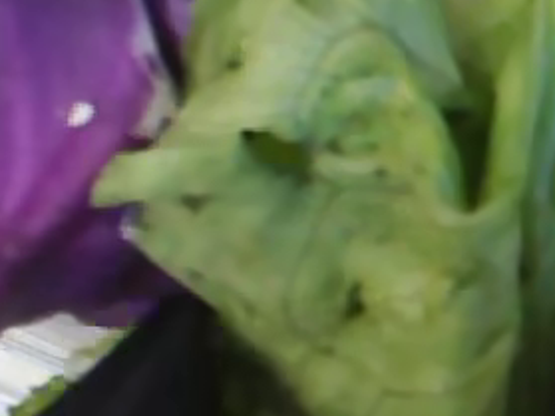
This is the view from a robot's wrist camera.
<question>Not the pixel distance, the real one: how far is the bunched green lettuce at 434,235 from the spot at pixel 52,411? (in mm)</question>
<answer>39 millimeters.</answer>
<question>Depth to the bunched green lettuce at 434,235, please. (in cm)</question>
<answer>9.5 centimeters.</answer>
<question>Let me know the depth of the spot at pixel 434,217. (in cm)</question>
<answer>9.5 centimeters.</answer>
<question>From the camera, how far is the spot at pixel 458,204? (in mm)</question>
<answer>96 millimeters.</answer>
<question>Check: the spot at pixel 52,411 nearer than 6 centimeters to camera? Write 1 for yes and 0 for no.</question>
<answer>0</answer>
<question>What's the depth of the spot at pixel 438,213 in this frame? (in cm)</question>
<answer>9.5 centimeters.</answer>
